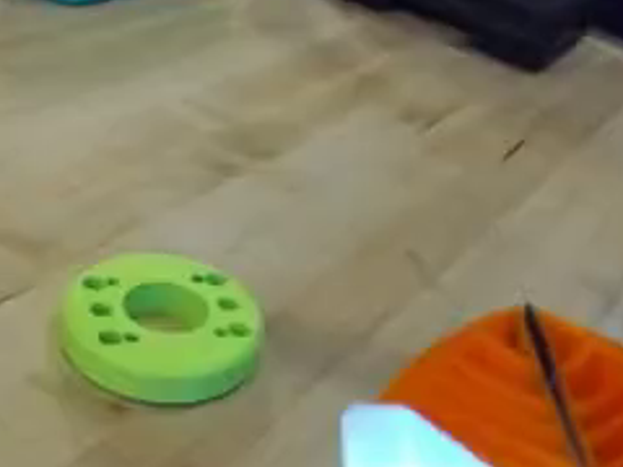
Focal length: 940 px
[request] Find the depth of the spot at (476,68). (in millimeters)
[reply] about 834 millimeters
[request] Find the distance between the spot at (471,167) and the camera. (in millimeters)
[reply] about 664 millimeters
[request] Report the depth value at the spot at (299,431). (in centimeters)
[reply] about 40.3 centimeters
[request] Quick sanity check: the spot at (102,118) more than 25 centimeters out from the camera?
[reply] yes
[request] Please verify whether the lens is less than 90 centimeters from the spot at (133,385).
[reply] yes
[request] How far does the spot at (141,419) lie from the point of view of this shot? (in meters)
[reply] about 0.390 meters
